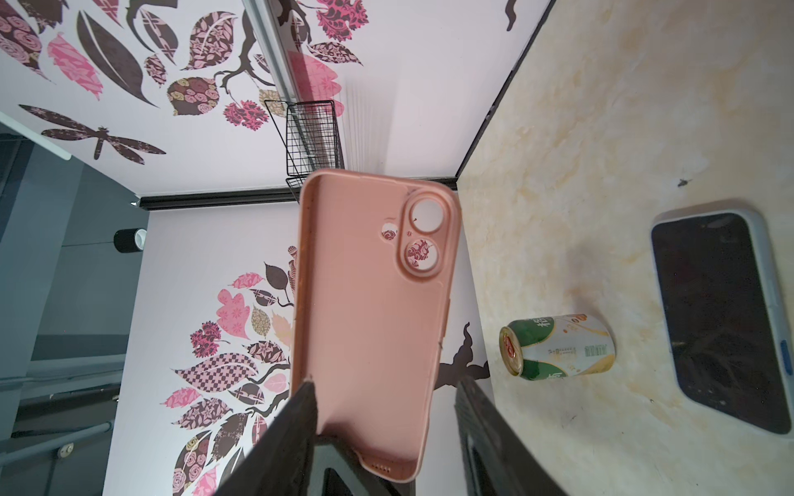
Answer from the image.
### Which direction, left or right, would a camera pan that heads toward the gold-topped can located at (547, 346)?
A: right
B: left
A

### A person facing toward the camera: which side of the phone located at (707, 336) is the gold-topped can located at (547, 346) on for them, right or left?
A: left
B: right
B

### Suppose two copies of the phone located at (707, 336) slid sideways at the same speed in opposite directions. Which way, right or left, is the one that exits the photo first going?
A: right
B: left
A

